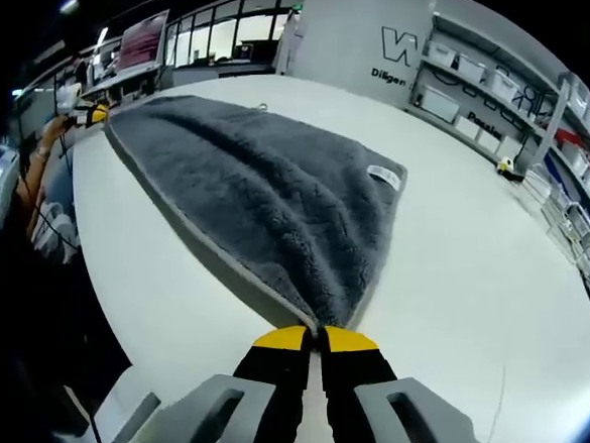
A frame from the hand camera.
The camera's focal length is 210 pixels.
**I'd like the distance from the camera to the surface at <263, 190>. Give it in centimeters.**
19.8

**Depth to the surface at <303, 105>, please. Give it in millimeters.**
529

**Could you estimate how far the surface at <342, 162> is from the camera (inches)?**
10.6

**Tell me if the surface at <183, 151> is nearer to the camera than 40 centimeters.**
yes

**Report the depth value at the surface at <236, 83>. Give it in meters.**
0.762

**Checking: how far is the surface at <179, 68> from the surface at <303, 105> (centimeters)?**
298.8

